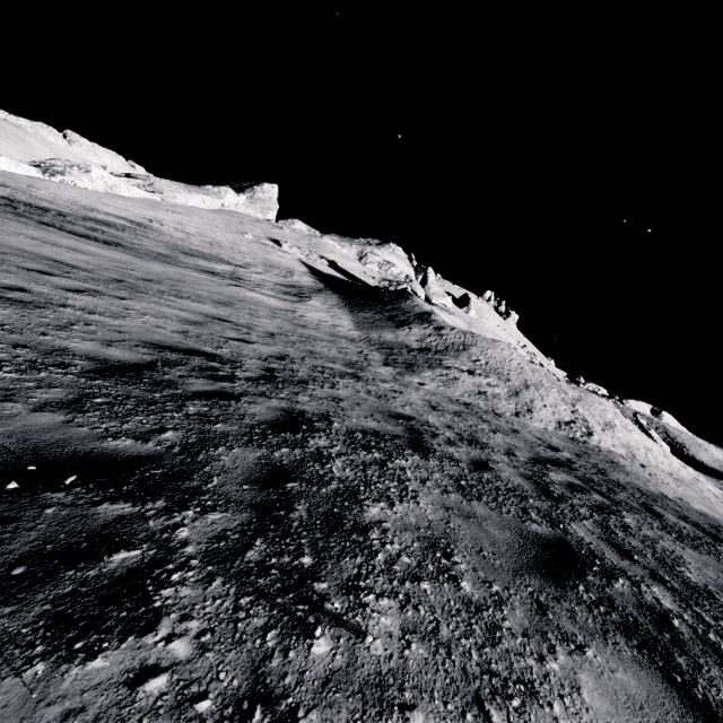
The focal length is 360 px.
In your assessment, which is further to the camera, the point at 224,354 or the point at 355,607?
the point at 224,354

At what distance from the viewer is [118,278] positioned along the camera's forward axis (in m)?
9.71

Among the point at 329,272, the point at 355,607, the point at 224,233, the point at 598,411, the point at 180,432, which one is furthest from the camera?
the point at 329,272

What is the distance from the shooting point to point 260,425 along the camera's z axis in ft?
13.3

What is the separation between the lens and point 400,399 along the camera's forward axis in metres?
8.97

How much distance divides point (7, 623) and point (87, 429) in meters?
1.77

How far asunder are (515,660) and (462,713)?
58cm

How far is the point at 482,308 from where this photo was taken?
6775cm

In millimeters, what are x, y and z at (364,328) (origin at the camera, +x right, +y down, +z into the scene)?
(150, -1772, 19219)

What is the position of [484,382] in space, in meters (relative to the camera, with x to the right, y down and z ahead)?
(5.44, 0.93, 16.03)

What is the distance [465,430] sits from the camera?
843 centimetres

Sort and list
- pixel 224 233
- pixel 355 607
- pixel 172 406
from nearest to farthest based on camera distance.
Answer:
pixel 355 607, pixel 172 406, pixel 224 233

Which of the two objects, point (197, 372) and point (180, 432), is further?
point (197, 372)

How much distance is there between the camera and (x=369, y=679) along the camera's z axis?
5.04 ft

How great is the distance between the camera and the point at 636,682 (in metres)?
2.10

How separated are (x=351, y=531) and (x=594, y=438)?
1617cm

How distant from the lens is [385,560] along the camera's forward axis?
7.83ft

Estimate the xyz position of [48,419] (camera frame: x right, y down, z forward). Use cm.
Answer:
(-242, 45, 279)

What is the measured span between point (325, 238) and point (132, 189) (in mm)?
24347

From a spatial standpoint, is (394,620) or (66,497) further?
(66,497)

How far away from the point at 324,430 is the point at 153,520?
2.61m

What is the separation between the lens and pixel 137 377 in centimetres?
433

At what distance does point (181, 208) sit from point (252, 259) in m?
10.9
